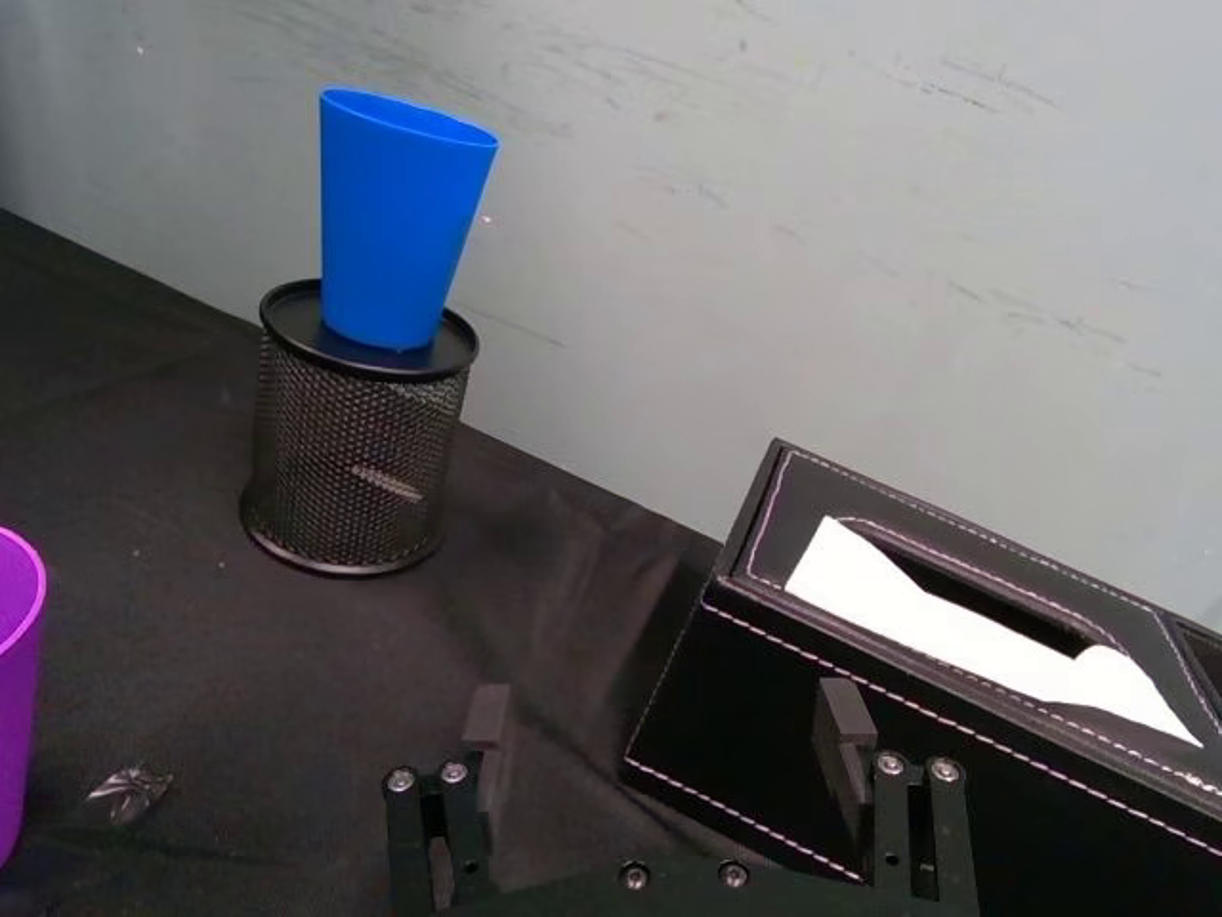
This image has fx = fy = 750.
The blue cup is roughly 51 mm across.
The actual length of the blue cup is close to 94 mm.
The camera sees the black leather tissue box at a depth of 211 mm.
